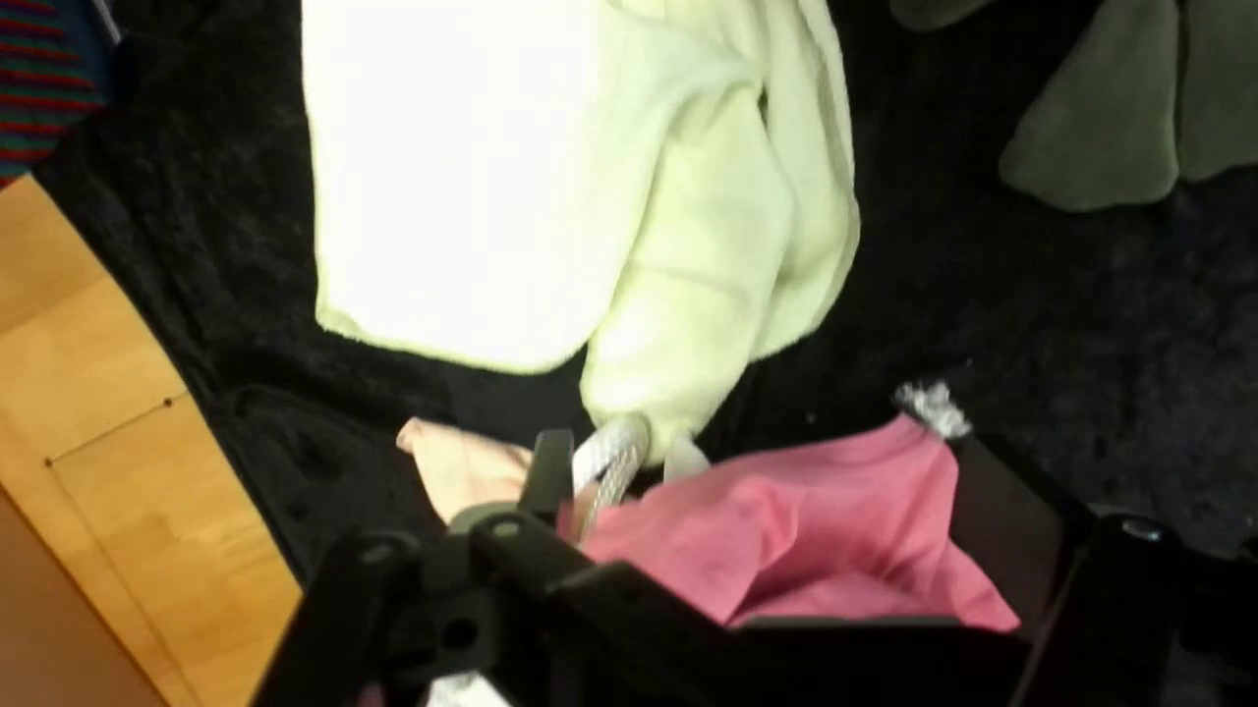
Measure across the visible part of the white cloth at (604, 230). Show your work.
Actual size ≈ 25.7 cm
Edge pixels: (315, 230), (857, 230)
Size in the image = 857 − 315 = 542 px
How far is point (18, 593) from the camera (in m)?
0.425
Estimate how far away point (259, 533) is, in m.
0.420
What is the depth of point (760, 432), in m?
0.349
